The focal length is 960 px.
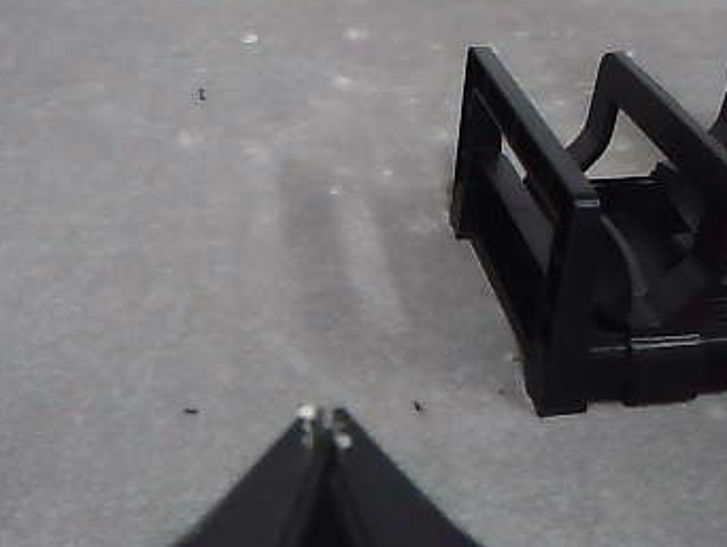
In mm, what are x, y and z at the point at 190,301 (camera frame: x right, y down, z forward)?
(-65, 10, 357)

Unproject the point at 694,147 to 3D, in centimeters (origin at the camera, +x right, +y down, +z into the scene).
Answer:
(10.4, -4.0, 30.9)

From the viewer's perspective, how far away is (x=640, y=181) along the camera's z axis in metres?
0.40

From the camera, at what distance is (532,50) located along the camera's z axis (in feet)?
1.91

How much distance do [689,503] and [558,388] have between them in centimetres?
5.0

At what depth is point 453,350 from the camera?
1.113 feet

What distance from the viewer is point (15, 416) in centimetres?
30.3

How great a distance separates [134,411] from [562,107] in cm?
30.2

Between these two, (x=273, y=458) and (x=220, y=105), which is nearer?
(x=273, y=458)

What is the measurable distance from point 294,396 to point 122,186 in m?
0.16

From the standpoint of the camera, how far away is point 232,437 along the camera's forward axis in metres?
0.30

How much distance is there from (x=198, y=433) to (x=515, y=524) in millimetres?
99

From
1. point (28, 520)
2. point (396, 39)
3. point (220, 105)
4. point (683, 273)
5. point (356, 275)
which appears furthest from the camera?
point (396, 39)

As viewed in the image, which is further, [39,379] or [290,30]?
[290,30]

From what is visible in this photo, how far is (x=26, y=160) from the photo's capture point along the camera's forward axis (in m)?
0.45

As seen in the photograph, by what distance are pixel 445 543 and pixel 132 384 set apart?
24.1 centimetres

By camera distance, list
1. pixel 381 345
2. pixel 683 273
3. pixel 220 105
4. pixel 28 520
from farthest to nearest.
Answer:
pixel 220 105 > pixel 381 345 > pixel 683 273 > pixel 28 520

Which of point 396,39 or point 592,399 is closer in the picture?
point 592,399

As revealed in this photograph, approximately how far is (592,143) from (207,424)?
0.19 meters

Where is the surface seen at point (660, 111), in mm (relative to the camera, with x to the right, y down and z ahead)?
(100, -55, 331)

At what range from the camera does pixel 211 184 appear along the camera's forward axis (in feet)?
1.42

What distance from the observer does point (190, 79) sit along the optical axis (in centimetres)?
53.1

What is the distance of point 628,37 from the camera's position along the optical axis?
60.3 centimetres
